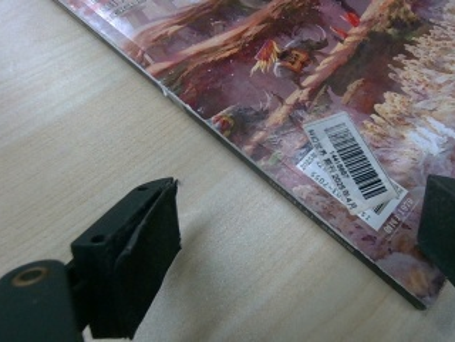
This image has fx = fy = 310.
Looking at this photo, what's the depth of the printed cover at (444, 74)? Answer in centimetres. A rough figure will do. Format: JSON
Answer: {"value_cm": 13}
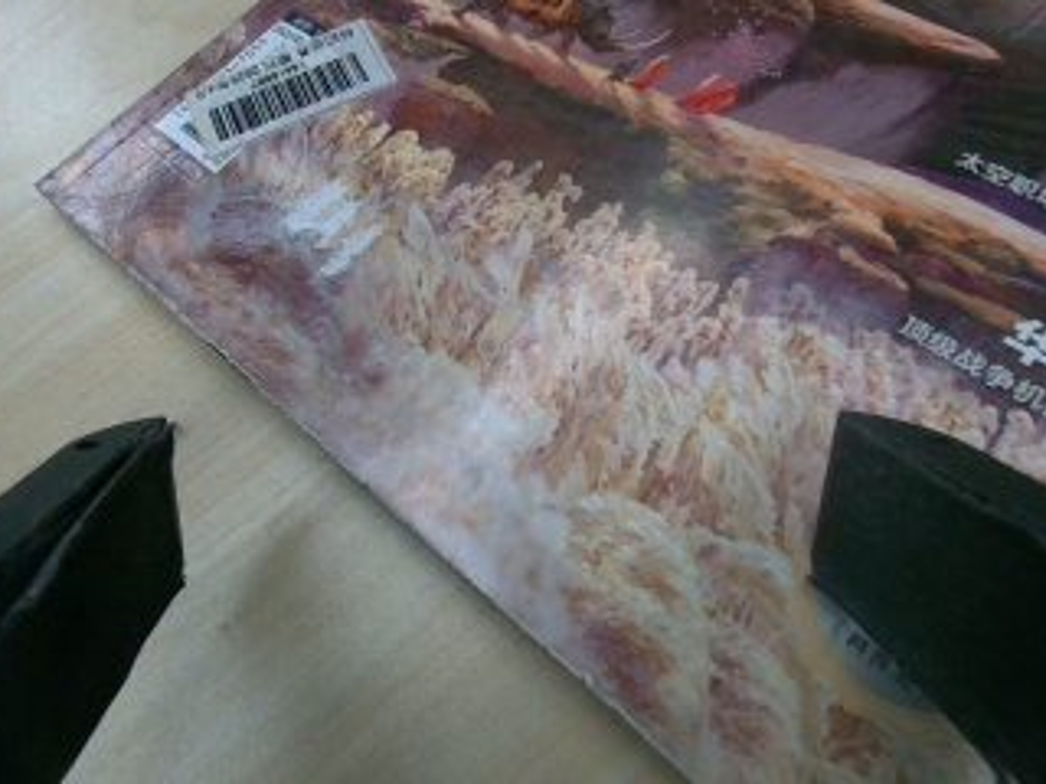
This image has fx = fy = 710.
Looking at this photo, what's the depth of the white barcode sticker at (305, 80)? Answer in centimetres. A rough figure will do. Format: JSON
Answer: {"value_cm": 15}
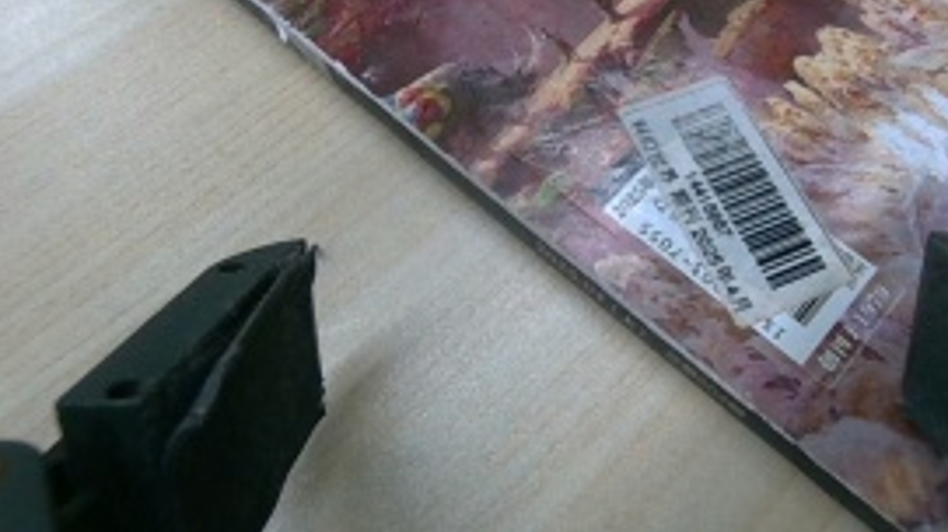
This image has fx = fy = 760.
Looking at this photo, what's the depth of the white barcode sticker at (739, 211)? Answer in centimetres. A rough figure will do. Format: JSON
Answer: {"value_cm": 11}
